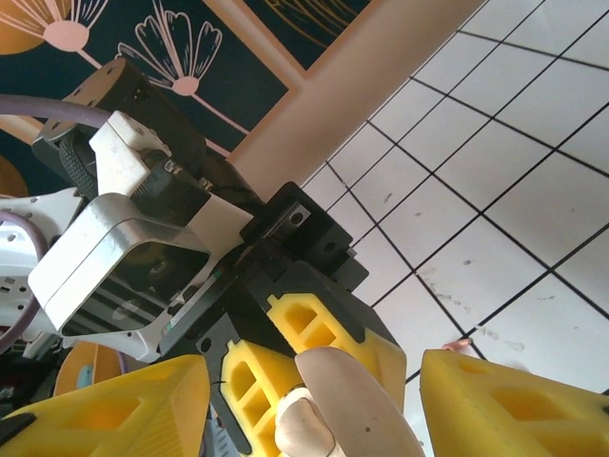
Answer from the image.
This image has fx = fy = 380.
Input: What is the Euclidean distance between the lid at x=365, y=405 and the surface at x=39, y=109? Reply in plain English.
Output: Somewhere around 6.1 in.
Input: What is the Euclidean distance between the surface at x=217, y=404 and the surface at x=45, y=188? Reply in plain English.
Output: Somewhere around 25.8 in.
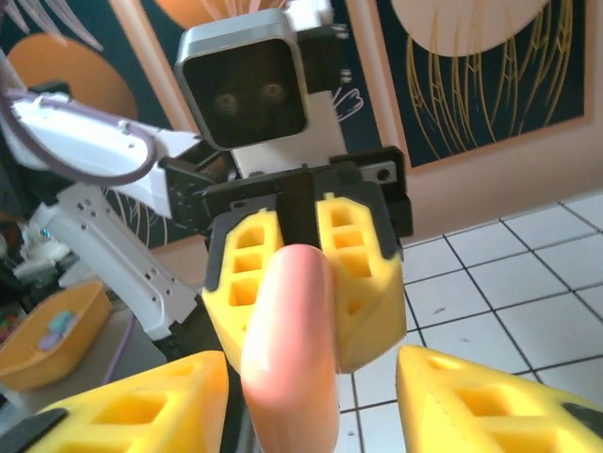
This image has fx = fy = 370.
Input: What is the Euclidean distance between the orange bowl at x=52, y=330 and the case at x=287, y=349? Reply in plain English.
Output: Somewhere around 37.1 in.
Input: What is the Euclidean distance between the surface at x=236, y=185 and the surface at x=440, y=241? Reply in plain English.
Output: Somewhere around 22.3 in.
